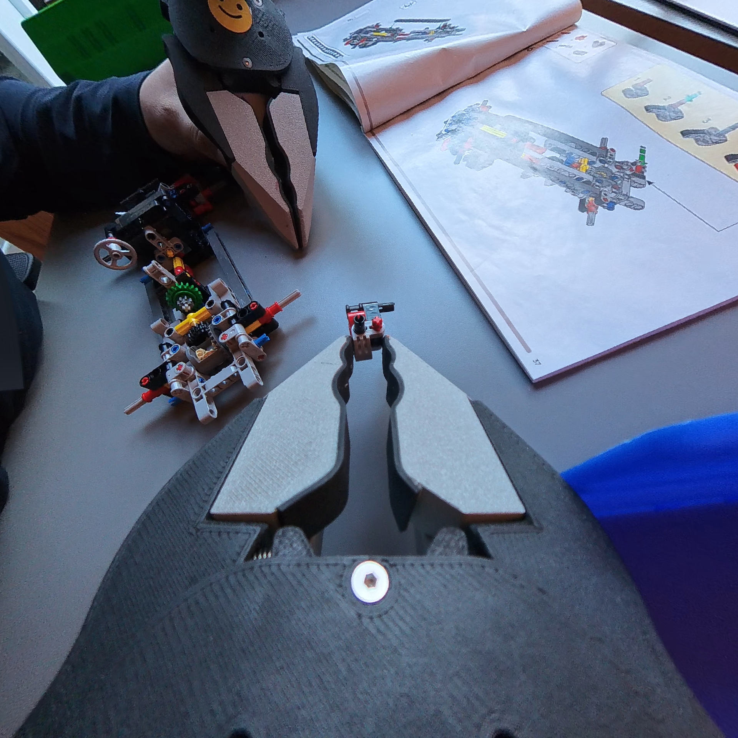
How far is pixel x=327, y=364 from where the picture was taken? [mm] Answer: Approximately 112 mm.
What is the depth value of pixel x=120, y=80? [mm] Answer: Looks like 260 mm.
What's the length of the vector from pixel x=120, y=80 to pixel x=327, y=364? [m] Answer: Best guess: 0.343 m.
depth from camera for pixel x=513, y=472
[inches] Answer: 2.9 in, roughly.
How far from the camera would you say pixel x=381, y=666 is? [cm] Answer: 4.1 cm or so.
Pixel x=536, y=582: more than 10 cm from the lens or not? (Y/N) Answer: N.
